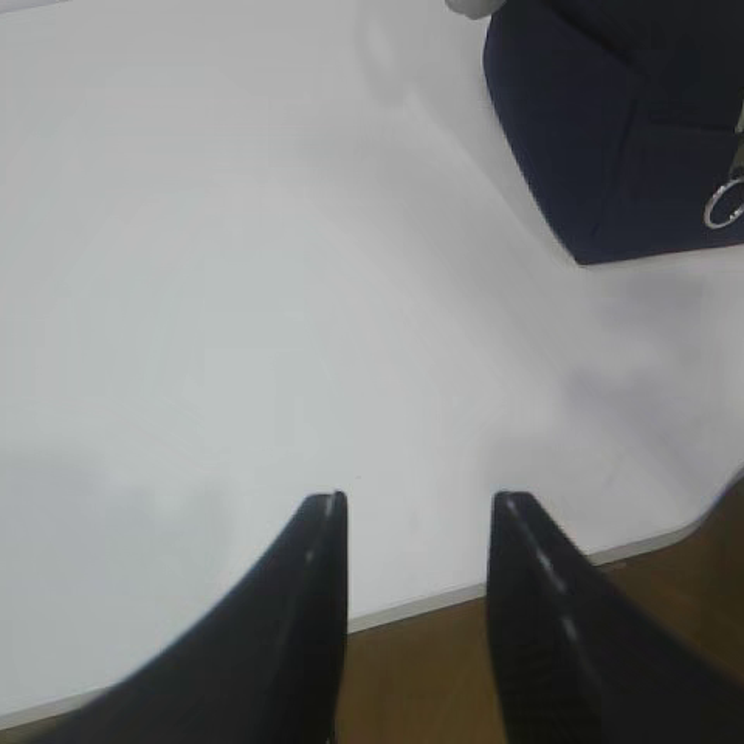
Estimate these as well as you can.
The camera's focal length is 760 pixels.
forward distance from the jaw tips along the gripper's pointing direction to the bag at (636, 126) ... 0.289 metres.
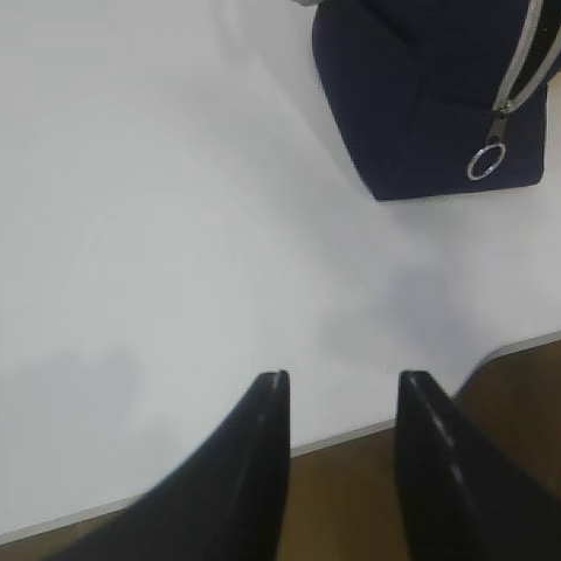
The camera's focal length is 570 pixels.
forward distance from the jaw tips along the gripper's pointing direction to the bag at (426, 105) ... 0.287 metres.
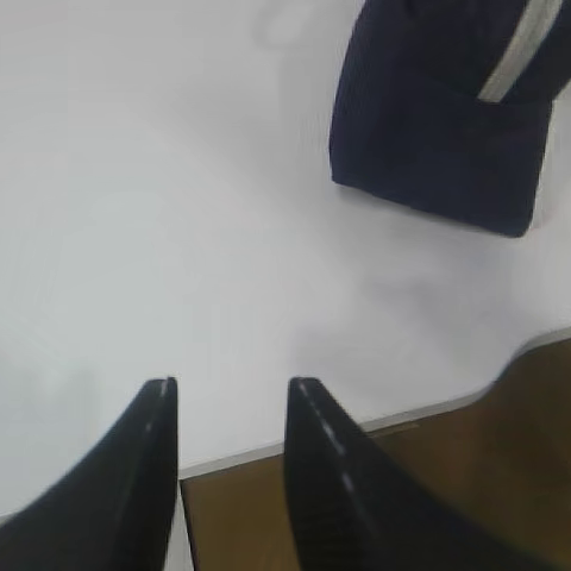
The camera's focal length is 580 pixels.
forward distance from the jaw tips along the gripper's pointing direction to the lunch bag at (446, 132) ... 0.292 metres.
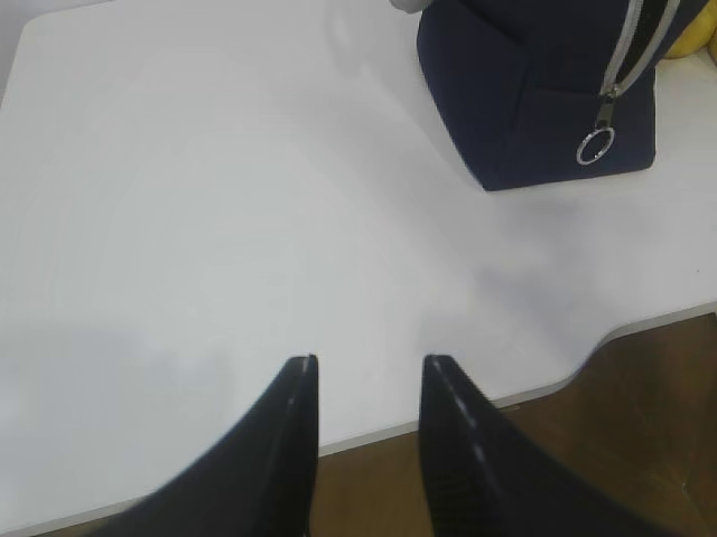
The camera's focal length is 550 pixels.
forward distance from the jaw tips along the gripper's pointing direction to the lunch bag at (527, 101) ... 0.291 metres.
